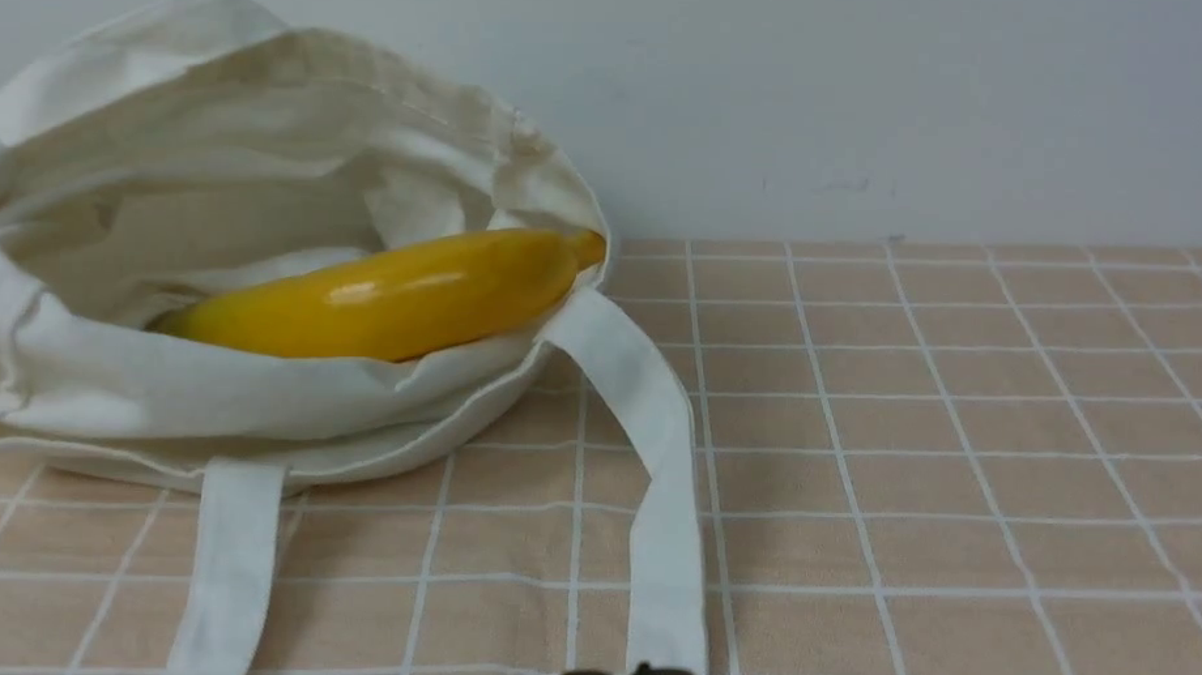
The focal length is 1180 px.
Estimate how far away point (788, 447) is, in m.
0.461
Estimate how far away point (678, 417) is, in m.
0.403
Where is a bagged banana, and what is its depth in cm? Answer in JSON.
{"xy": [380, 302], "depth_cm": 40.7}
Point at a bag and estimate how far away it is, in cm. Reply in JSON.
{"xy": [120, 392], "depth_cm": 38.5}
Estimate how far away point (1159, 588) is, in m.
0.395
